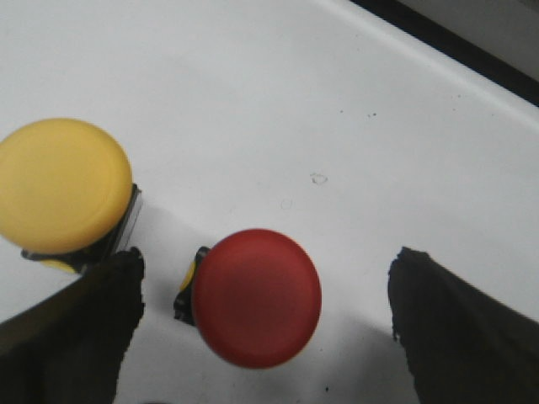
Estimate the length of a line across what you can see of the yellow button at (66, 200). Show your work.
Actual size ≈ 3.9 cm
Endpoints: (66, 119), (66, 252)
Apparent size = 252 - 119 = 133 px
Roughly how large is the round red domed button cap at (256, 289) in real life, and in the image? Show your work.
Actual size ≈ 3.9 cm
Endpoints: (256, 229), (256, 367)
Apparent size = 367 - 229 = 138 px
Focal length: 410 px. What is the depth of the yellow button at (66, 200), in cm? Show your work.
Depth = focal length × actual size / apparent size = 410 × 3.9 / 133 = 12.0 cm
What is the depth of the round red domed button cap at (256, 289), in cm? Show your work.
Depth = focal length × actual size / apparent size = 410 × 3.9 / 138 = 11.6 cm
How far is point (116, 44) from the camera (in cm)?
21.3
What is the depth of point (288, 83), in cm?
23.1
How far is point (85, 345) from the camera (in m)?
0.09
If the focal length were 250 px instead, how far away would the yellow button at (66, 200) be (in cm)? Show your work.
Depth = focal length × actual size / apparent size = 250 × 3.9 / 133 = 7.3 cm
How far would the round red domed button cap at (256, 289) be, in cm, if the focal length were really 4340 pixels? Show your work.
Depth = focal length × actual size / apparent size = 4340 × 3.9 / 138 = 122.7 cm
